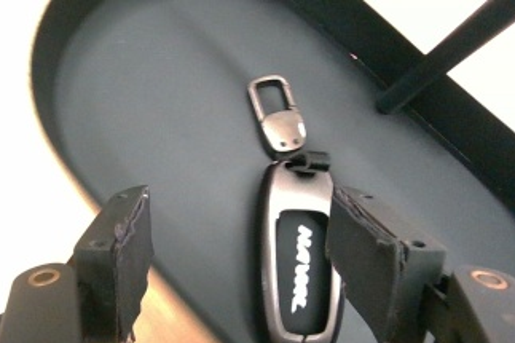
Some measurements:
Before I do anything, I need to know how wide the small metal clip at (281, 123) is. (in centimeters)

2.0 cm

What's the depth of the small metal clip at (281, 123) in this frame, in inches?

6.8 in

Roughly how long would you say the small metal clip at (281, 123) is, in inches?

1.6 in

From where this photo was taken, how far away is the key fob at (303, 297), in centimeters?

14.1 cm

